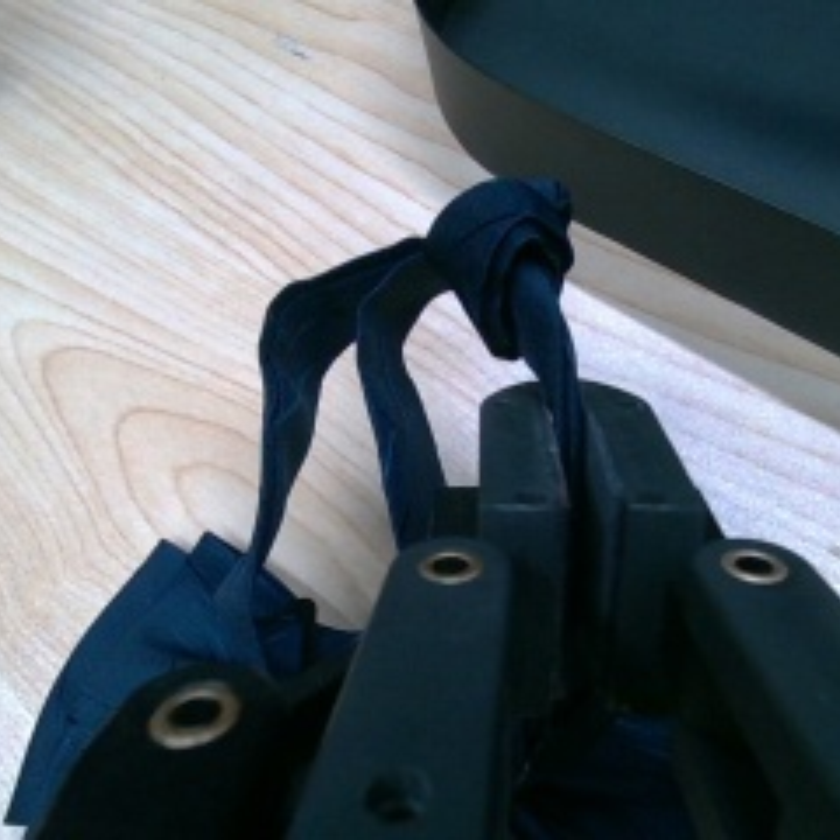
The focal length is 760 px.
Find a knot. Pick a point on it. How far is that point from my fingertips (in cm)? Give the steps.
Where the fingertips would meet: pixel (555, 478), depth: about 11.2 cm
Knot: pixel (498, 232), depth: about 9.8 cm
Forward = object depth - fingertip depth = 9.8 - 11.2 = -1.4 cm
Right of the fingertips: about -0.8 cm
Down from the fingertips: about -3.3 cm
Straight-line distance = sqrt(forward^2 + right^2 + down^2) = sqrt((-1.4)^2 + (-0.8)^2 + (-3.3)^2) = 3.7 cm
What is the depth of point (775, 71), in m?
0.18
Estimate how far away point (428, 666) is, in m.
0.06
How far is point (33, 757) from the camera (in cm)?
11.7
